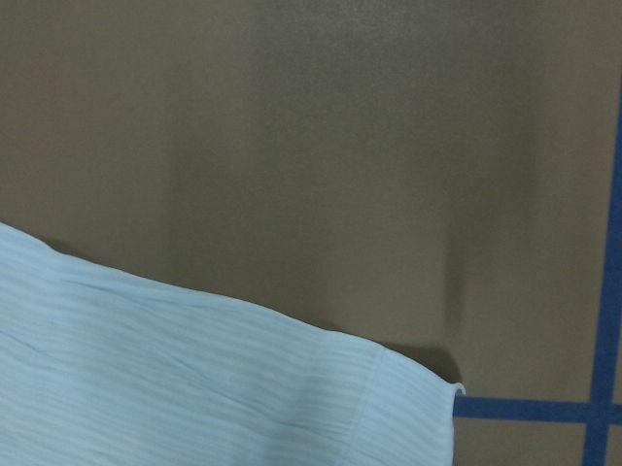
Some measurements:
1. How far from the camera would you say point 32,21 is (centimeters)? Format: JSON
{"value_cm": 19.7}
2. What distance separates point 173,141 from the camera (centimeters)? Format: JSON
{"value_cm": 19.8}
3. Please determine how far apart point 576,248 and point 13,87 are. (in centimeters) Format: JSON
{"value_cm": 25.8}
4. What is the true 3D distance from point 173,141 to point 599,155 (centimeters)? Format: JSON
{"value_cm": 18.1}
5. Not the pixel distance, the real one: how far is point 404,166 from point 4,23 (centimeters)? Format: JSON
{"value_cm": 18.8}
